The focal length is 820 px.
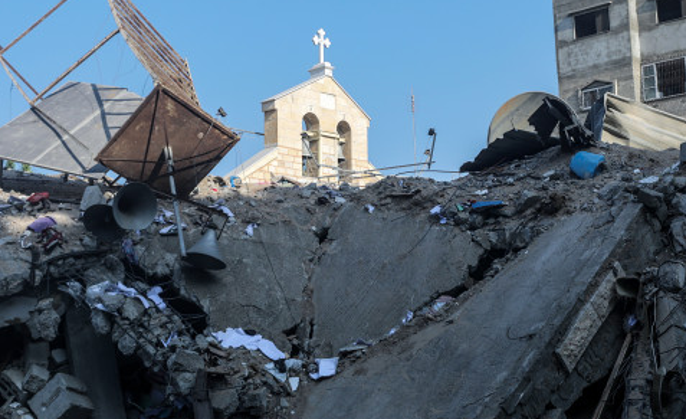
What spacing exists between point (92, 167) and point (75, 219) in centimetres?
82

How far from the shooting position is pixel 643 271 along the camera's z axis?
284 inches

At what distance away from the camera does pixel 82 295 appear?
8270mm

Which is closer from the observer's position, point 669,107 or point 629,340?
point 629,340

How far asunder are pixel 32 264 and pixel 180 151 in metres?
2.21

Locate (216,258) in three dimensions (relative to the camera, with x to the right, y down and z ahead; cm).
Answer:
(-137, 53, 881)

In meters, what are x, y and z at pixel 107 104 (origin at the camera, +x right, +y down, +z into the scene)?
(-3.21, -1.42, 10.91)

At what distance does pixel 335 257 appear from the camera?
10047mm

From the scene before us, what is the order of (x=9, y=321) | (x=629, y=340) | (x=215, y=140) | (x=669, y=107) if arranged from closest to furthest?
(x=629, y=340) → (x=9, y=321) → (x=215, y=140) → (x=669, y=107)

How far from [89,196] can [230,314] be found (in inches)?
81.0

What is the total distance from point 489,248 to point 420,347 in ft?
5.30

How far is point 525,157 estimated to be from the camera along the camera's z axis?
11.9 meters

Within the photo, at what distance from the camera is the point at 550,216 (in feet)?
28.6

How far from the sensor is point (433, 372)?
7184 millimetres

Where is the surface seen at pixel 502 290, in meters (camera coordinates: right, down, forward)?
(1.49, 0.75, 7.86)

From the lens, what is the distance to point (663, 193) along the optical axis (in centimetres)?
762

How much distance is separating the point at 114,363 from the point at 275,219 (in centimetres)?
286

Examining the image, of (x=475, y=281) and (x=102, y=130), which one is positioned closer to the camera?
(x=475, y=281)

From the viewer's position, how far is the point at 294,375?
26.7 ft

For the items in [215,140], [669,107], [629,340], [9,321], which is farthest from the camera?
[669,107]

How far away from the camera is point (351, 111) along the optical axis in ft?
56.6

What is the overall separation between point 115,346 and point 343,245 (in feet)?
9.95

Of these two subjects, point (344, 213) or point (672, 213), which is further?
point (344, 213)
